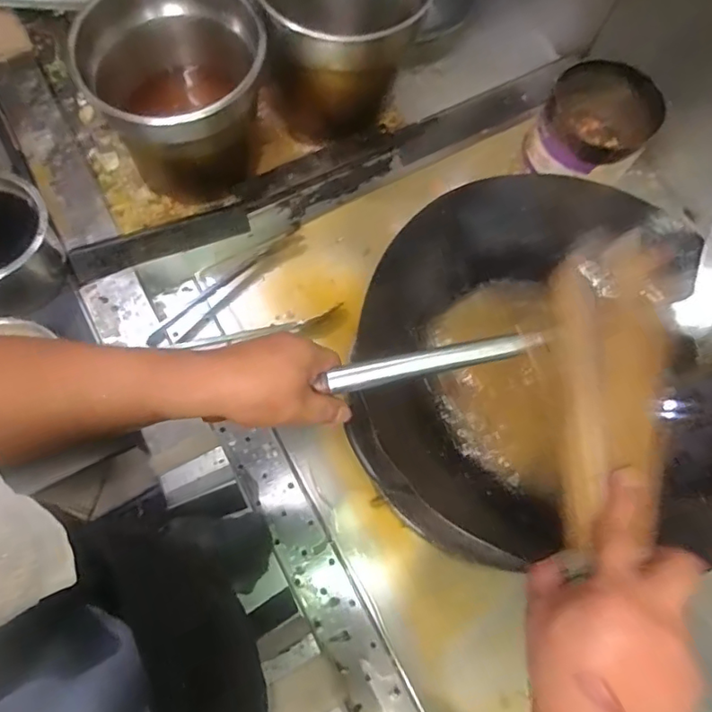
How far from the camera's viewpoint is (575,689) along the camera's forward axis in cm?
33.1

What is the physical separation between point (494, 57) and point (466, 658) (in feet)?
3.065

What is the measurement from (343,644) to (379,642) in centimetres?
4.2

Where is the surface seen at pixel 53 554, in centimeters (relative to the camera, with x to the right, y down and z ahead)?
(-13.1, 8.6, 22.7)

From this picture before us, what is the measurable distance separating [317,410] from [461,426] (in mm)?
255

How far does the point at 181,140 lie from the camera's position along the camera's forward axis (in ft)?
2.124

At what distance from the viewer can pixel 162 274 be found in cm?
76.0

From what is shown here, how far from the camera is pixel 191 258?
77.1cm

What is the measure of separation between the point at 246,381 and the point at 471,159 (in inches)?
26.14

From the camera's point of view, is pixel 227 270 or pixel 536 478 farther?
pixel 227 270

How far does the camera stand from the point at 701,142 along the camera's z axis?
0.862m

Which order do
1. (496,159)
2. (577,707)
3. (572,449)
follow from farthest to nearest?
1. (496,159)
2. (572,449)
3. (577,707)

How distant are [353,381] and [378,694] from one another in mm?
404

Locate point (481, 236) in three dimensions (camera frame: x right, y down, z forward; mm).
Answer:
(150, -146, 695)

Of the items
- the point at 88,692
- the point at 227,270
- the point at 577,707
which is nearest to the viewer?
the point at 88,692

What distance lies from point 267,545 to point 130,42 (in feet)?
2.264

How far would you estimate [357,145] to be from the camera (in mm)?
842

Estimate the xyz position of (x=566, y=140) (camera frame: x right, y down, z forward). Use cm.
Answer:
(30.2, -31.4, 83.8)

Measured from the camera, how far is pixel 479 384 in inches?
26.14

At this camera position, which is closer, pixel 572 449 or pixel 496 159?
pixel 572 449

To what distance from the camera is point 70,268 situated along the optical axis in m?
0.743

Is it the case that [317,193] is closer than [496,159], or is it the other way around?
[317,193]

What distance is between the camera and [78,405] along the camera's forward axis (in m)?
0.354
